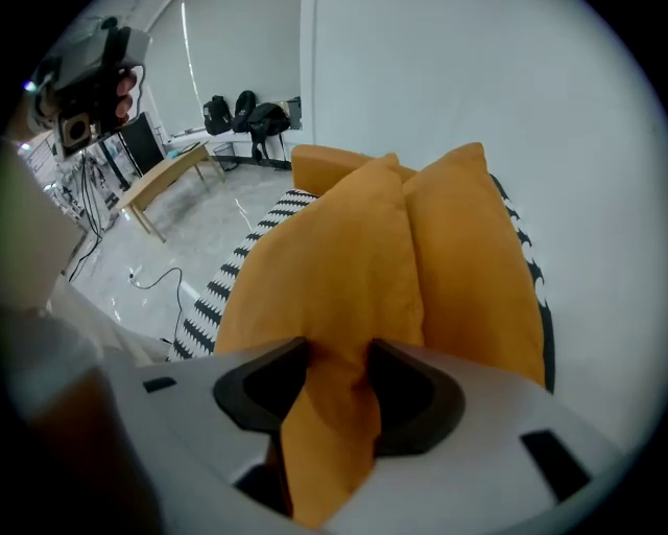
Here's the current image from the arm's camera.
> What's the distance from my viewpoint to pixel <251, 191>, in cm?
approx. 115.8 cm
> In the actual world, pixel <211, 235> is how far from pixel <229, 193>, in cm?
approx. 47.3 cm
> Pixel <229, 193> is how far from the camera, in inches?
approx. 45.1 in
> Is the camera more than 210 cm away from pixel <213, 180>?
no
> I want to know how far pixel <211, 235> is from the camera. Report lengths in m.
approx. 0.913 m
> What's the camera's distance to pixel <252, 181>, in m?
approx. 1.234 m
